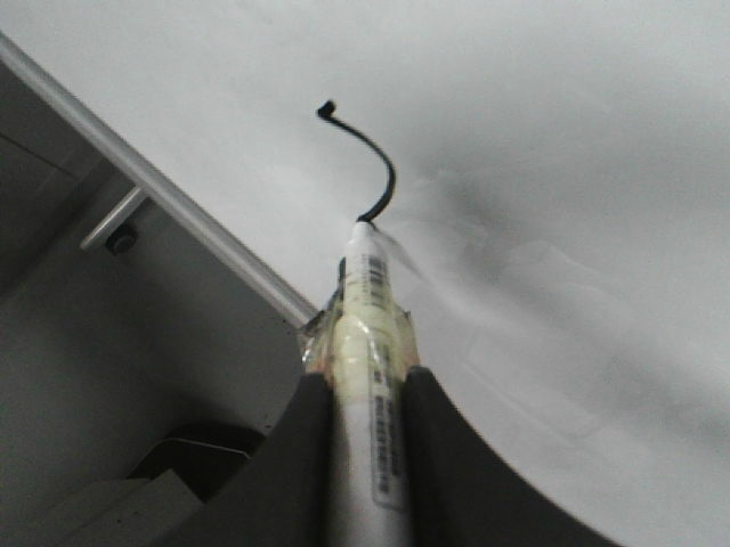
Input: What distance separates the marker located at (x=371, y=376) from the camera? No need to be exact.
Output: 4 in
Input: Less than 4 in from the camera: is that where the stroke located at (x=391, y=177) is? Yes or no?
Output: No
Input: From where this photo was taken, how far away is the surface at (x=144, y=392)? No need to be exact.
Output: 44 in
Input: Of the surface at (x=370, y=239) and the surface at (x=26, y=250), which is a longer way from the camera?
Output: The surface at (x=26, y=250)
Input: Compared with the surface at (x=82, y=377), is the surface at (x=413, y=25) farther from the camera? Yes or no?
Output: No
